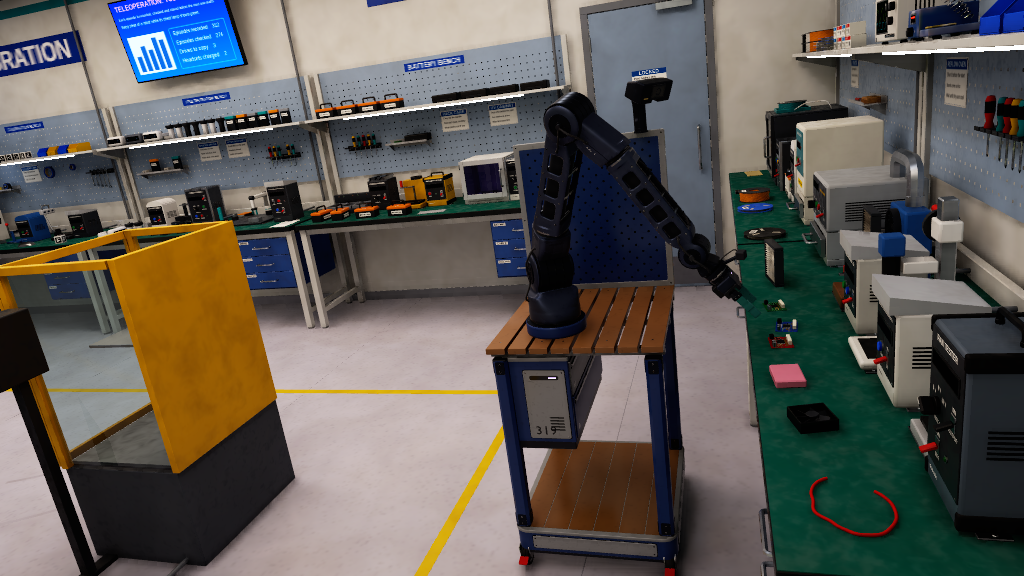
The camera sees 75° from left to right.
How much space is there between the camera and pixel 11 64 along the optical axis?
6296mm

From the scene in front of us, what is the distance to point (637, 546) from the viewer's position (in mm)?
2233

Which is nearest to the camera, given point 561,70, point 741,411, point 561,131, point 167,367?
point 561,131

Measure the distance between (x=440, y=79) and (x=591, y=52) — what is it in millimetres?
1184

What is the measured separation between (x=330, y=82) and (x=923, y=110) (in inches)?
169.78

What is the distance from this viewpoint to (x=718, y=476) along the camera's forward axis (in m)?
2.761

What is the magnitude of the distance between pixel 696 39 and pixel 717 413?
2698mm

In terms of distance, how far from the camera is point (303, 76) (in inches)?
216.76

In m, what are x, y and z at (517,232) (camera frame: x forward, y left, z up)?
(4.684, -0.038, 0.386)

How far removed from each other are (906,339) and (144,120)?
646.1cm

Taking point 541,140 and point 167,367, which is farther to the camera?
point 541,140

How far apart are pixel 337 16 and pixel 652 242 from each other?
3.896 metres

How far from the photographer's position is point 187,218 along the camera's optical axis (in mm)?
5853

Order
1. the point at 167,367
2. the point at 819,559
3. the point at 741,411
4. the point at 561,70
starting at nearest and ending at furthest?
the point at 819,559 → the point at 167,367 → the point at 741,411 → the point at 561,70

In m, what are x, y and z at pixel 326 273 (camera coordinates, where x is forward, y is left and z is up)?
(6.054, 1.669, 0.130)

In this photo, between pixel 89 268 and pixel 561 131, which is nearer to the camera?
pixel 561 131

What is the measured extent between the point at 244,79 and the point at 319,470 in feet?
12.590

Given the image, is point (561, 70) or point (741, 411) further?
point (561, 70)

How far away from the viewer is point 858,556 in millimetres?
1061

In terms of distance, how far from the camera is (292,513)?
9.562 ft

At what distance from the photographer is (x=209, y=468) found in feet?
8.772

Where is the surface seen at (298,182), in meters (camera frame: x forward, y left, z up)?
(5.845, 1.855, 0.917)

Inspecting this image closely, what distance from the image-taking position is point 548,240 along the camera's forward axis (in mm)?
2052
